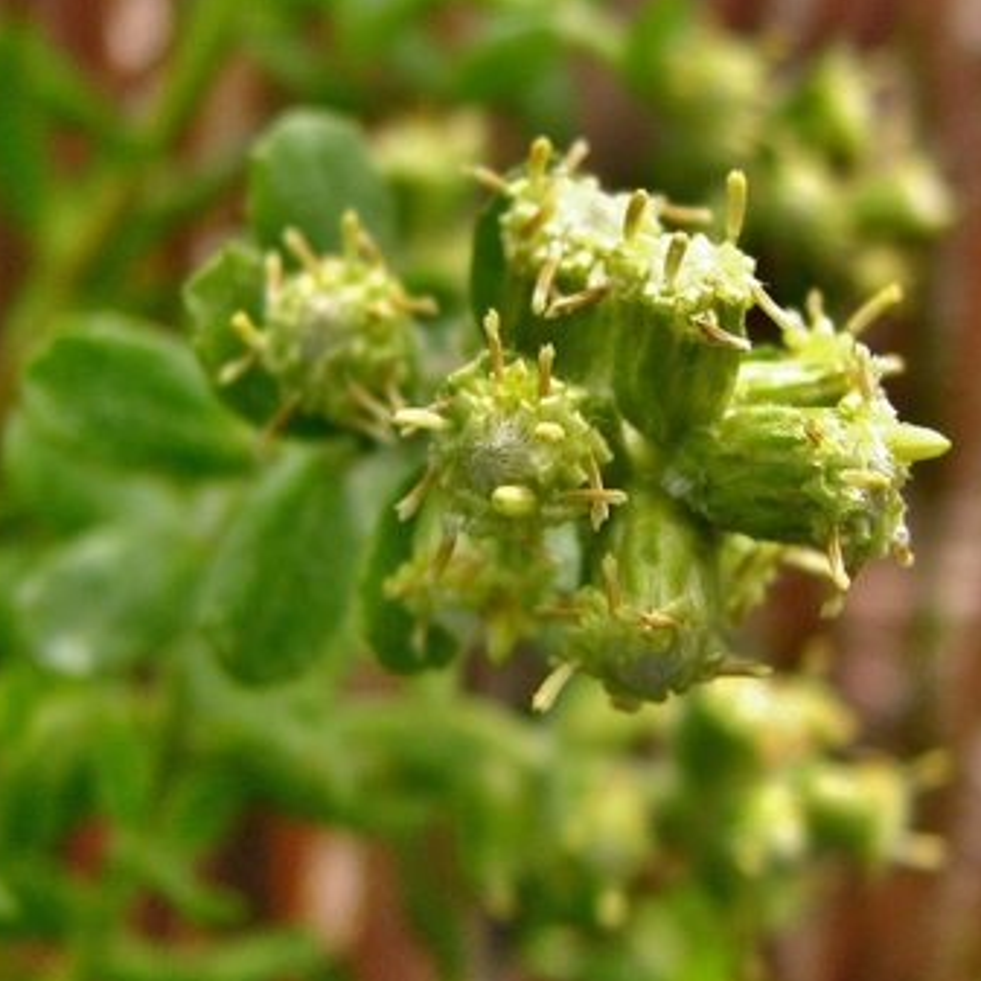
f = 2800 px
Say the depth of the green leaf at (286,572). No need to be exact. 3 in
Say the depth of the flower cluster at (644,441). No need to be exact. 3 in
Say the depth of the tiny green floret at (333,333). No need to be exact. 3 in
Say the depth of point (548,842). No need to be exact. 3 in
